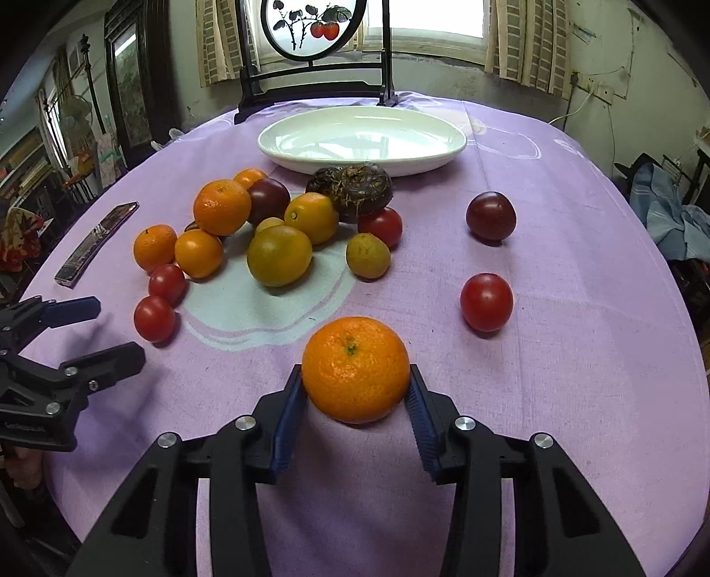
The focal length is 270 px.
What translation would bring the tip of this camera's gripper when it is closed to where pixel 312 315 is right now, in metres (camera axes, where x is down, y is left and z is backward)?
(-0.029, 0.027, -0.028)

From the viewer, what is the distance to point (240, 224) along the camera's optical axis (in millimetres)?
177

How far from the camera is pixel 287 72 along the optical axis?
0.441 metres

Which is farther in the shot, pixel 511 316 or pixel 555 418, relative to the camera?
pixel 511 316

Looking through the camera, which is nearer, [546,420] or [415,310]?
[546,420]

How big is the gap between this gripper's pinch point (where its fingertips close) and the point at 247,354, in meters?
0.063

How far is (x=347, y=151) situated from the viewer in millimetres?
298

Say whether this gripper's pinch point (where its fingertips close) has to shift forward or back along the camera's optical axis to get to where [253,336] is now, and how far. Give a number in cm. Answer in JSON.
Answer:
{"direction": "forward", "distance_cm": 1.9}

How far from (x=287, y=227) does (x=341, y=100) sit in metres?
0.547

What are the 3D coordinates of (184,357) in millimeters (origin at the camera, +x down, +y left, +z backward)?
(34, 104, -140)

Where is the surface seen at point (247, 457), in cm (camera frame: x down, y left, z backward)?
(4.3, 3.0, -6.3)

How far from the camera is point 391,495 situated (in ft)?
0.314

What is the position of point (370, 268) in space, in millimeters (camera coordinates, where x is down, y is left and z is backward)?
(-20, -8, -164)

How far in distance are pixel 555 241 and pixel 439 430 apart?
0.211 metres

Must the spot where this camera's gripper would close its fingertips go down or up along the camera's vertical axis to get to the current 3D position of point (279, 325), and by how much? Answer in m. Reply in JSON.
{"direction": "up", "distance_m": 0.023}

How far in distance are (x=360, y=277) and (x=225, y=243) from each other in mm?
120

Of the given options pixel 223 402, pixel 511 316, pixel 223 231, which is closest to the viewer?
pixel 223 402

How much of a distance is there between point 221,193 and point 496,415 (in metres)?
0.214

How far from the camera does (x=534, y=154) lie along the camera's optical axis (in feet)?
1.019

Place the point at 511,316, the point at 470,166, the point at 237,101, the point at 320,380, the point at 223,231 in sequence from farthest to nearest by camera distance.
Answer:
the point at 237,101 → the point at 470,166 → the point at 223,231 → the point at 511,316 → the point at 320,380

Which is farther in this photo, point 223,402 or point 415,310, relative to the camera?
point 415,310

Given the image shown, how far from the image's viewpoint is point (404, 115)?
35.0 centimetres

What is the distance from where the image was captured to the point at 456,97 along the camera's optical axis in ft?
2.769

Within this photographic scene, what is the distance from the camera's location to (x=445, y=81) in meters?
0.798

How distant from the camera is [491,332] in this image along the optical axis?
0.143m

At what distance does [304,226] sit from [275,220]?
0.029 metres

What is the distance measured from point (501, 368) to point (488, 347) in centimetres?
1.4
